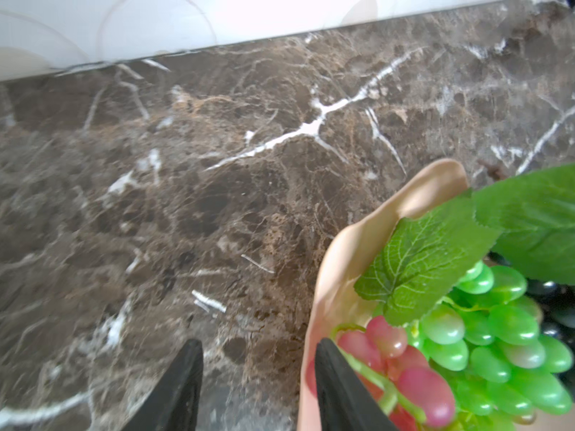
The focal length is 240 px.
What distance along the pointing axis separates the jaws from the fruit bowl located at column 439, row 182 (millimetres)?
83 mm
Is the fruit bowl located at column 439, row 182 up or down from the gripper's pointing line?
up
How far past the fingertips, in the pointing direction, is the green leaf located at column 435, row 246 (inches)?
1.6 in
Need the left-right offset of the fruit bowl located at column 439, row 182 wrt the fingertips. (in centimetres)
right 11.7 cm
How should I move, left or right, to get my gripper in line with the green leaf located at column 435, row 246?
right
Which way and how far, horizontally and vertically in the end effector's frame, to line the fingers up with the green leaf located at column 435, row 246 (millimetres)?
right 90 mm; up 20 mm
